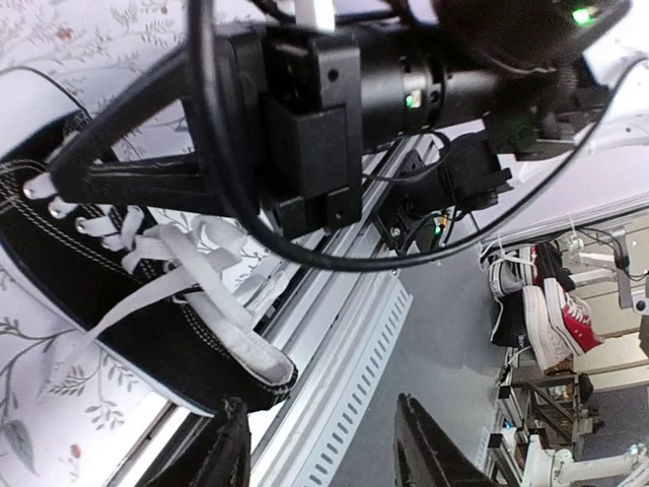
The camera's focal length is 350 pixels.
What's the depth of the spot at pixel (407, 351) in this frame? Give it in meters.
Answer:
0.378 m
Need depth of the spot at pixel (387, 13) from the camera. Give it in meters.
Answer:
0.123 m
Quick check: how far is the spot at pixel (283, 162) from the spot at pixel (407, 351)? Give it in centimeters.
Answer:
33.2 cm
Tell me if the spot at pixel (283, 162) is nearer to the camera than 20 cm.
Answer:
yes
